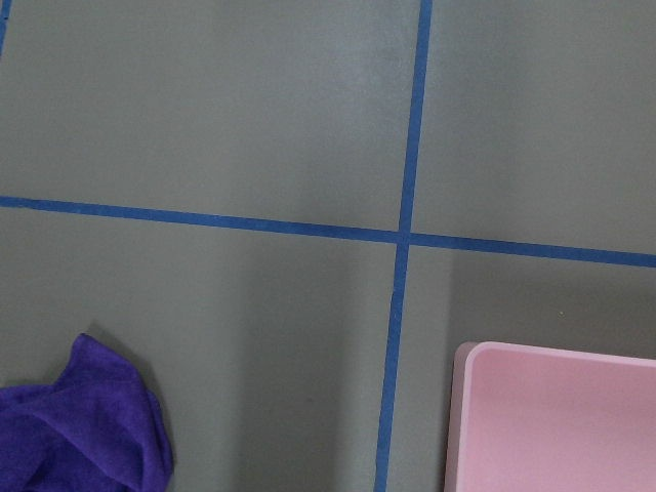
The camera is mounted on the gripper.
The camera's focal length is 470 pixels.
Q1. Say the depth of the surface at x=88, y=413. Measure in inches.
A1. About 14 in.

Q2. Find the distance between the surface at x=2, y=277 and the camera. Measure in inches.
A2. Roughly 17 in.

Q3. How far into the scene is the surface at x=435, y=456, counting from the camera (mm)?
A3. Looks like 371 mm.

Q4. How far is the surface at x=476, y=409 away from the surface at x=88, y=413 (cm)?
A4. Just about 30 cm.

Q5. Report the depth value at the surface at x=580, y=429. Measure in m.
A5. I'd estimate 0.36 m.

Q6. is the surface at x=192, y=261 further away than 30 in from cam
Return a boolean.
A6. False

